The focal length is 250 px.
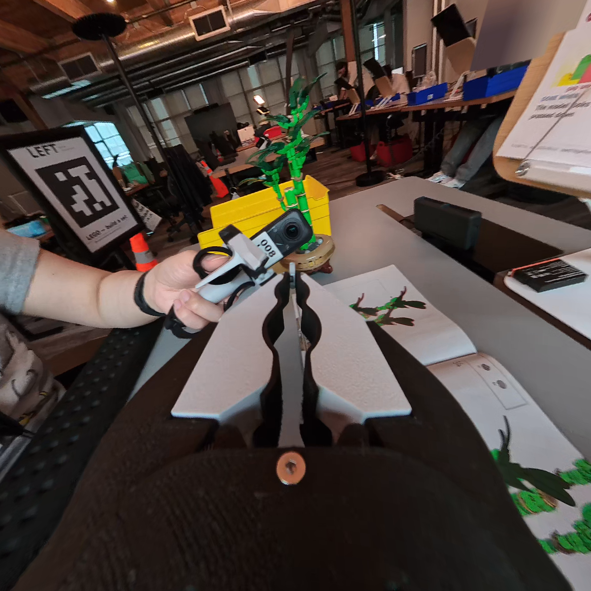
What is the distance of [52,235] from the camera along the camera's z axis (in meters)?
2.225

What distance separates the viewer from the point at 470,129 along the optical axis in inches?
83.43

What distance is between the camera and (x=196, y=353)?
0.268ft

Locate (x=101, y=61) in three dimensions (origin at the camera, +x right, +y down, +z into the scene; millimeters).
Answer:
(-3790, -4571, 4835)

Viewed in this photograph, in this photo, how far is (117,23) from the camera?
199.0 centimetres

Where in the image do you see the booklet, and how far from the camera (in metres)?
(400, 323), 0.303 metres

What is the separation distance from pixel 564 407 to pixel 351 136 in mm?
4974

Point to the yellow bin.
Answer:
(252, 207)

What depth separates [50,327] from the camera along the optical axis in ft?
7.667

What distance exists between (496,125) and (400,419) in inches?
108.20

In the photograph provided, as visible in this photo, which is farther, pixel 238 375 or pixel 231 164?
pixel 231 164

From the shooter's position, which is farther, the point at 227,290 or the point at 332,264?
the point at 332,264

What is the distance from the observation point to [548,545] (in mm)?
146

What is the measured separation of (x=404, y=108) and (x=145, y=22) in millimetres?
5957

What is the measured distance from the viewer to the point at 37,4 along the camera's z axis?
152.40 inches

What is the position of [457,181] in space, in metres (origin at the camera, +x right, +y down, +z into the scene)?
(1.483, -1.039, 2.265)

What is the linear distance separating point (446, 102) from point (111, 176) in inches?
91.31

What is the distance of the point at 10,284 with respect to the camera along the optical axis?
35.5cm

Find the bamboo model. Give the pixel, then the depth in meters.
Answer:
(295, 179), 0.349 meters

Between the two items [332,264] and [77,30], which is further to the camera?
[77,30]
